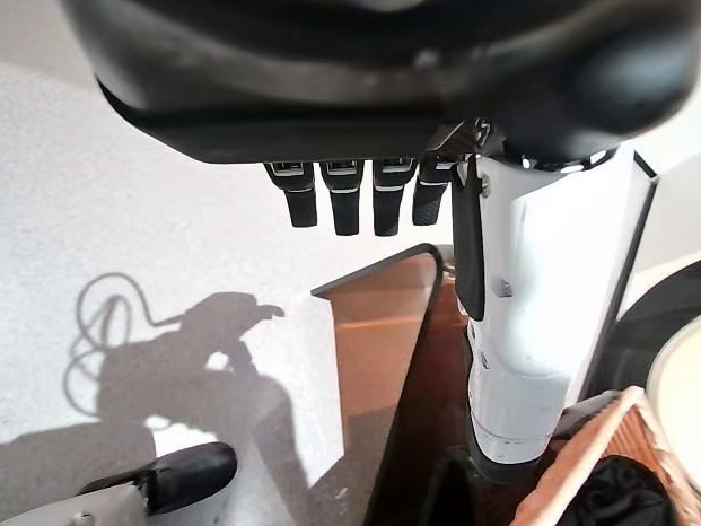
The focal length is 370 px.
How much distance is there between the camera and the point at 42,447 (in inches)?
17.06

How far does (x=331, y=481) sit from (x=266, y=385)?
0.548 feet

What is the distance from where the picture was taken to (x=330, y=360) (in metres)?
0.605

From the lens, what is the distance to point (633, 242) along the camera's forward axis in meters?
1.091

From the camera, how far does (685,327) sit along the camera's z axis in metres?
0.442

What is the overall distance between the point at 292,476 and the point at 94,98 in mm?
659

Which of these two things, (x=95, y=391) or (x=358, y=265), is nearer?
(x=95, y=391)

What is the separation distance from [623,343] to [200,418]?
61.6cm

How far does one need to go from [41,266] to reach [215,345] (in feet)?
0.796

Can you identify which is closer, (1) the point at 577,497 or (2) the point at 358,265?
(1) the point at 577,497

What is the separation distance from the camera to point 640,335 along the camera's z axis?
514mm

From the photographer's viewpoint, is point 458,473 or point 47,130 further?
point 47,130

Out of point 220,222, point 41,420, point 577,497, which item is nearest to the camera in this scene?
point 577,497

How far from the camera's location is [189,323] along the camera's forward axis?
1.767ft

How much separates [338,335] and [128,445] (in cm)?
31.7

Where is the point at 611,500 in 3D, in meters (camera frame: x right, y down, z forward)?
(0.202, 0.185, 0.278)

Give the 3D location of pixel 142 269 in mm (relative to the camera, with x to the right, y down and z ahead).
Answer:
(-299, 9, 538)

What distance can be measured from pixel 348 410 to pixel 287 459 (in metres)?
0.114

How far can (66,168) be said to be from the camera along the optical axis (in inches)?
21.46

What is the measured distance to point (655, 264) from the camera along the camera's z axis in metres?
1.032

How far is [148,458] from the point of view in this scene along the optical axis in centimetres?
46.7

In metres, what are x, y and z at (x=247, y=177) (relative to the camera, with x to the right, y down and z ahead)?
(-0.184, -0.153, 0.658)

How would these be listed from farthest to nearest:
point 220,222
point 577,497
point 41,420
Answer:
point 220,222, point 41,420, point 577,497
